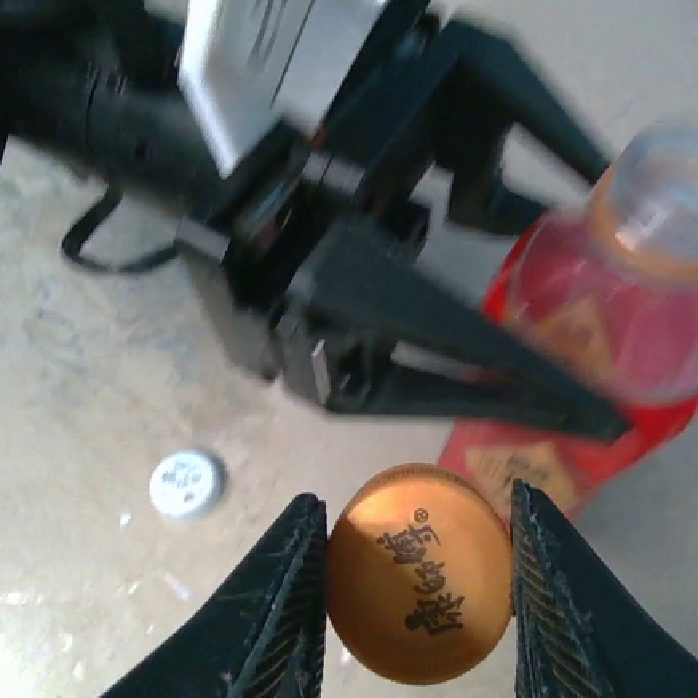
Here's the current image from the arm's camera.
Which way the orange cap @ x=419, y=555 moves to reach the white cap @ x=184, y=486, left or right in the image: left.
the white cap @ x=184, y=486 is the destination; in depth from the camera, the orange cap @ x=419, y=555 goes farther
